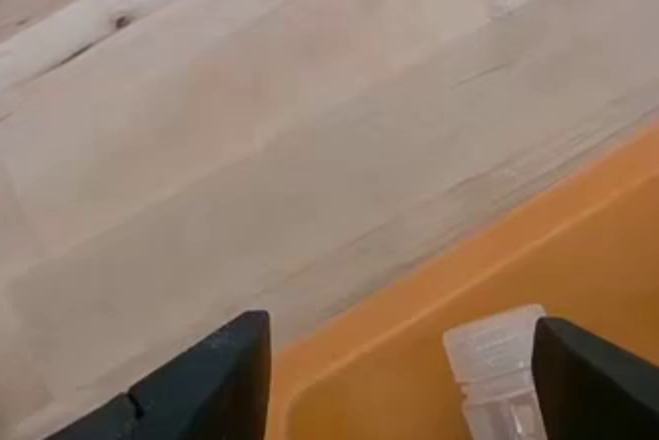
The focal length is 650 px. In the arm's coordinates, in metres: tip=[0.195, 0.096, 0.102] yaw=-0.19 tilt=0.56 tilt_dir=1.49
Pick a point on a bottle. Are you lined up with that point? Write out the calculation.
Bottle: pixel (492, 343)
Going straight down, the gripper lands at: (408, 362)
Error right in the picture ≈ 0.025 m
Error up in the picture ≈ 0.005 m
Picture right, in the arm's axes = (cos(yaw), sin(yaw)) = (cos(-0.19), sin(-0.19)) = (0.982, -0.189)
Picture up, in the arm's axes = (-sin(yaw), cos(yaw)) = (0.189, 0.982)
Move = error right × picture right + error up × picture up = 0.025 × (0.982, -0.189) + 0.005 × (0.189, 0.982) = (0.025, 0.000) m
Target = tip + move = (0.195, 0.096) + (0.025, 0.000) = (0.220, 0.096) m
Distance to move = √(0.025² + 0.000²) = 0.025 m
Lined up (within 0.02 m)? 0.025 ≥ 0.02, so no
